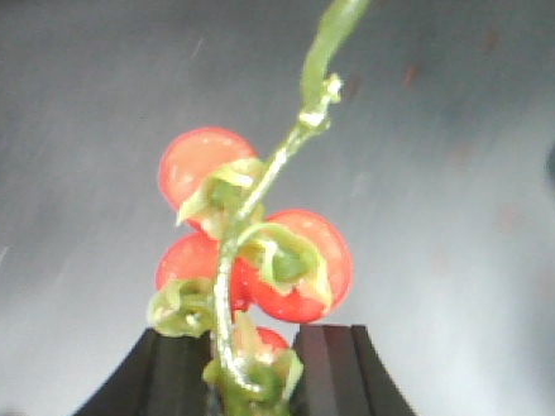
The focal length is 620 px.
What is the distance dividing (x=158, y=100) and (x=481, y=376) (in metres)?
0.31

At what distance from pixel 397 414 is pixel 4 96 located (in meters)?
0.48

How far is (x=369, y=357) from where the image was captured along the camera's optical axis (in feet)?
0.35

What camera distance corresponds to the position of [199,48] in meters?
0.51

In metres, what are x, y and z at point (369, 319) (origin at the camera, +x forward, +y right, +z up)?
(0.434, 0.063, -0.077)

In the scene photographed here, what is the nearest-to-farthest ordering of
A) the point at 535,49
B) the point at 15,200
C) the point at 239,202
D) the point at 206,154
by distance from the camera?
the point at 239,202, the point at 206,154, the point at 15,200, the point at 535,49

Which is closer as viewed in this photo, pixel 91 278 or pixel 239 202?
pixel 239 202

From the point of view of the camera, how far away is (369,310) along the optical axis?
1.431ft

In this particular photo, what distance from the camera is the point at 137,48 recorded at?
1.678 ft

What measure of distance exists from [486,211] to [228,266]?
387 millimetres

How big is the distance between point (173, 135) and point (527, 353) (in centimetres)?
29.6

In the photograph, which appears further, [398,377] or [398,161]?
[398,161]

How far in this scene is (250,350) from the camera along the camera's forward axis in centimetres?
10.6

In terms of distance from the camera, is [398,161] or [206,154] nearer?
[206,154]

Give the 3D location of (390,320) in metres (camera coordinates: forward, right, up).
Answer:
(0.434, 0.077, -0.077)

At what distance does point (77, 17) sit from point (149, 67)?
8.1 cm

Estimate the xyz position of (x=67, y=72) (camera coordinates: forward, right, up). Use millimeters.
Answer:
(503, -171, 110)

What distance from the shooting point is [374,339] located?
429mm

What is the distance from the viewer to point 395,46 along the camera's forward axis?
51.2cm

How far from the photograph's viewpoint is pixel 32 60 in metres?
0.51

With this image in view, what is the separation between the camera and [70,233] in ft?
1.49

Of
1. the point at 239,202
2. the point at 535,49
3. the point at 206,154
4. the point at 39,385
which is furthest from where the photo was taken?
the point at 535,49

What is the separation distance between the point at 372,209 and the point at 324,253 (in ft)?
1.13
